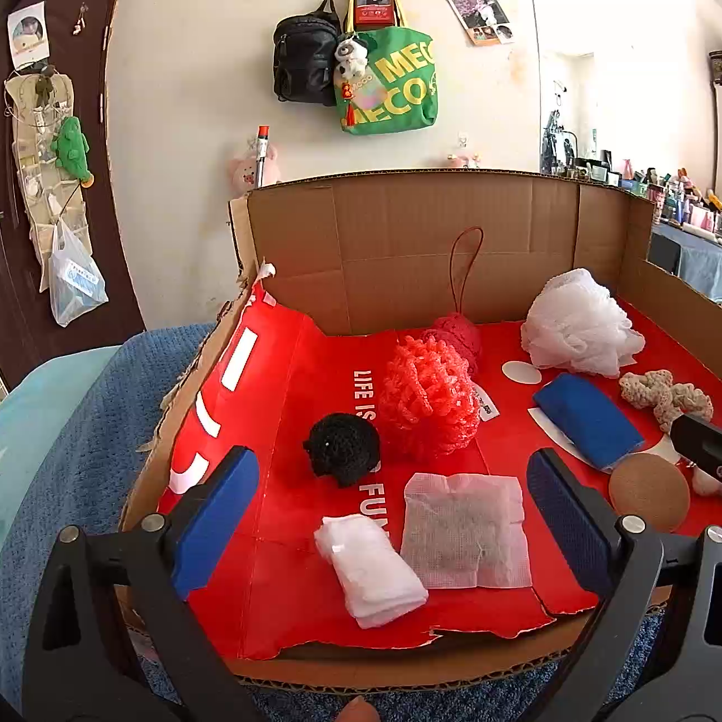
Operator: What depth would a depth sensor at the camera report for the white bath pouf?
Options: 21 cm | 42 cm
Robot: 21 cm
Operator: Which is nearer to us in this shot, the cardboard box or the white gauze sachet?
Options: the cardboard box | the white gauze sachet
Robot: the white gauze sachet
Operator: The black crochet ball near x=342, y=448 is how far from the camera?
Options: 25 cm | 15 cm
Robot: 15 cm
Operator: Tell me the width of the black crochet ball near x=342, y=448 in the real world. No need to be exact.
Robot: 4 cm
